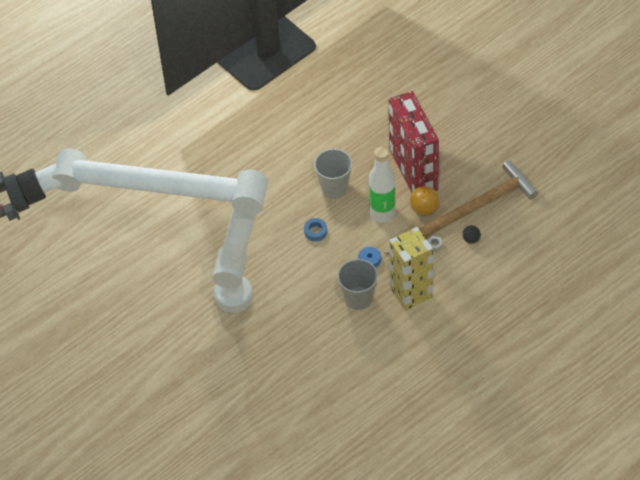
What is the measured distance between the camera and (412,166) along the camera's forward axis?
4.659m

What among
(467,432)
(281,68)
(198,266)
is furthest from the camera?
(281,68)

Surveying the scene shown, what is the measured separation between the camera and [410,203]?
15.418 ft

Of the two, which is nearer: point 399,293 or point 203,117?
point 399,293

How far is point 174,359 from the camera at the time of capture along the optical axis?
14.819 ft

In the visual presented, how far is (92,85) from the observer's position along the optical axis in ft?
16.361

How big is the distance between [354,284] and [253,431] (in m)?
0.434

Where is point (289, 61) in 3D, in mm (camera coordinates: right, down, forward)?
(-76, -442, 4992)

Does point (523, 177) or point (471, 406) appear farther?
point (523, 177)

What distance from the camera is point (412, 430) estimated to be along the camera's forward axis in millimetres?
4386

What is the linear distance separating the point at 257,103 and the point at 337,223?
1.362ft

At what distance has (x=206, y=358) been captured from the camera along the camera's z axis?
4.515 meters

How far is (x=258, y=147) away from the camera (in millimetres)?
4853

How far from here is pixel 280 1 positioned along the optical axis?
16.171 ft

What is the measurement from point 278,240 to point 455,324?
470mm

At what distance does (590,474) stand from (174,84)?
138.1 centimetres

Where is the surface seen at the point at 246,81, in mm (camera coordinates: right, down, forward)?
(-181, -390, 4961)

